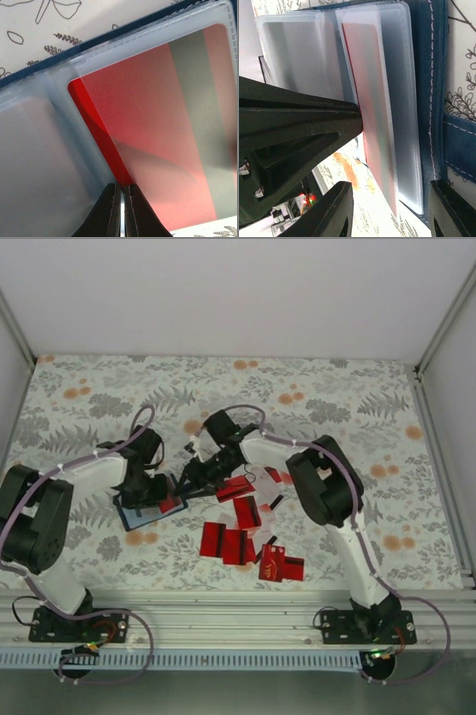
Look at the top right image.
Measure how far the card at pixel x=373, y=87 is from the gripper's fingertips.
0.046 m

